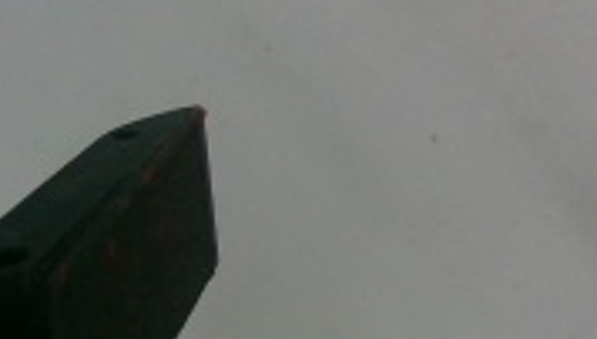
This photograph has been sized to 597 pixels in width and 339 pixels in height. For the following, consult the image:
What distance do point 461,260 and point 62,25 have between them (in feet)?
0.482

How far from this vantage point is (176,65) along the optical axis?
0.241m

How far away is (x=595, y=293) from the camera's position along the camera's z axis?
219 millimetres

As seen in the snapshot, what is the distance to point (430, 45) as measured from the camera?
22.0cm

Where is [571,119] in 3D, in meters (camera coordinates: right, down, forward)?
(0.084, -0.015, 0.213)

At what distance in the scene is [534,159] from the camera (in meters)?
0.218

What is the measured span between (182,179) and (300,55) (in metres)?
0.143

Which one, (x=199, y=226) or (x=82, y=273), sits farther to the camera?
(x=199, y=226)

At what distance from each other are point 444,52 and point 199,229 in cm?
14.0

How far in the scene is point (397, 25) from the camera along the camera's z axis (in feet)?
0.728

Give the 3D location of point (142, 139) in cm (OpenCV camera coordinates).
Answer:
(-1.8, -0.4, 9.3)

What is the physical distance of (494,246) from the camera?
224 millimetres

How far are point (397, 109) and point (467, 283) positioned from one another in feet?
0.194

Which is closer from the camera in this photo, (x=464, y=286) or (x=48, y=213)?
(x=48, y=213)

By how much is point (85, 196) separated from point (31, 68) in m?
0.188

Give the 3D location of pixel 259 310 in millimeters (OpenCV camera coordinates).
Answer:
(-11, 45, 246)

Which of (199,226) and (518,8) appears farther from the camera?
(518,8)

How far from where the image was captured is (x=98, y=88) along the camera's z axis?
24.8 cm

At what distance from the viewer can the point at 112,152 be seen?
0.090 m

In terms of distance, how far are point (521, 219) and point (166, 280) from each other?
0.509ft

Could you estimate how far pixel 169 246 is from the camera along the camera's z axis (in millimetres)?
91

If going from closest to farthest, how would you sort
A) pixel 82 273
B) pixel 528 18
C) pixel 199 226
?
pixel 82 273 → pixel 199 226 → pixel 528 18

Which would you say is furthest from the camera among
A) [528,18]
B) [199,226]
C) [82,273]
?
[528,18]
